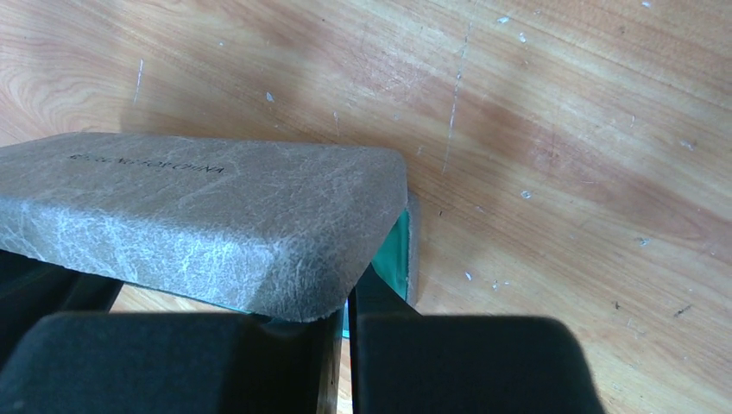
Robot, how far are your fingertips from the grey lid?
The straight-line distance between the gripper tips and the grey lid is 7.3 cm.

